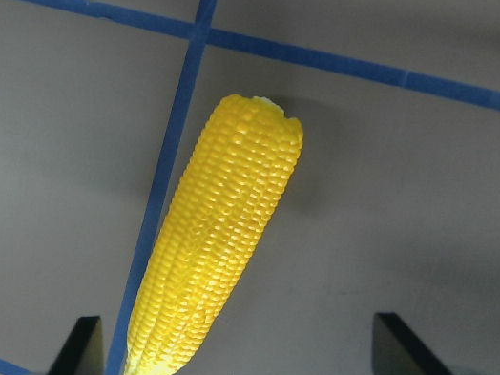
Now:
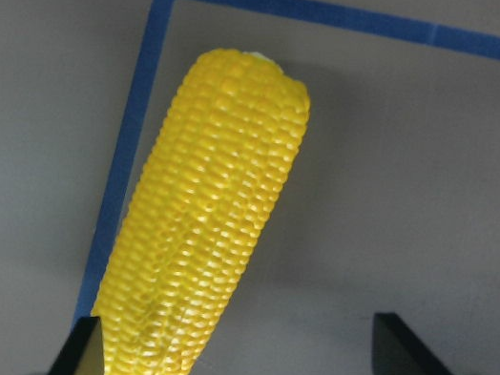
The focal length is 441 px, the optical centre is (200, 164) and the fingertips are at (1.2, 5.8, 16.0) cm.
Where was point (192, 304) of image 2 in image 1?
[213, 277]
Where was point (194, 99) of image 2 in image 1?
[217, 134]
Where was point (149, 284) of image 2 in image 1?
[183, 263]
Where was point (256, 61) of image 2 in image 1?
[262, 108]
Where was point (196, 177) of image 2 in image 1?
[217, 191]
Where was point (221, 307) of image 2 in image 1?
[235, 280]
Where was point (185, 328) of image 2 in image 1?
[208, 294]
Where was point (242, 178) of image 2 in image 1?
[250, 192]
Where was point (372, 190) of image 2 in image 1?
[353, 196]
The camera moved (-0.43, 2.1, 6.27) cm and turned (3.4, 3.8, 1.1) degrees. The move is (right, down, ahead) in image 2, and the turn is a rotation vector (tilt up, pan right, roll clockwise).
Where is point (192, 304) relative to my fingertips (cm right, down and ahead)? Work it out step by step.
Match in image 1: (213, 277)
Lens distortion: small
Corrected for the turn = (213, 277) rotated by (-3.4, -3.8, -1.1) degrees = (186, 305)
Disparity in x = 186 - 192 = -6 px, too small to triangulate
Depth by eye ≈ 15.2 cm
Right of the camera = (x - centre x) × depth / focal length = (192 - 200) × 15.2 / 441 = -0.3 cm
Down from the camera = (y - centre y) × depth / focal length = (304 - 164) × 15.2 / 441 = 4.8 cm
Offset = (right, down, depth) - fingertips = (-0.3, 4.8, 15.2) - (1.2, 5.8, 16.0) = (-1.5, -1.0, -0.8) cm
Between the fingers? maybe
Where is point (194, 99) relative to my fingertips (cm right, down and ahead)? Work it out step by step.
Match in image 1: (217, 134)
Lens distortion: small
Corrected for the turn = (217, 134) rotated by (-3.4, -3.8, -1.1) degrees = (187, 160)
Disparity in y = 160 - 99 = 61 px
Pixels from centre = 160 - 164 = -4 px
Depth = (focal length × move down - pixels from centre × move ahead) / disparity = (441 × 2.1 - (-4) × 6.27) / 61 = (926.1 - (-25.08)) / 61 = 951.18 / 61 = 15.6 cm
Right of the camera = (x - centre x) × depth / focal length = (194 - 200) × 15.6 / 441 = -0.2 cm
Down from the camera = (y - centre y) × depth / focal length = (99 - 164) × 15.6 / 441 = -2.3 cm
Offset = (right, down, depth) - fingertips = (-0.2, -2.3, 15.6) - (1.2, 5.8, 16.0) = (-1.4, -8.1, -0.4) cm
Between the fingers? no
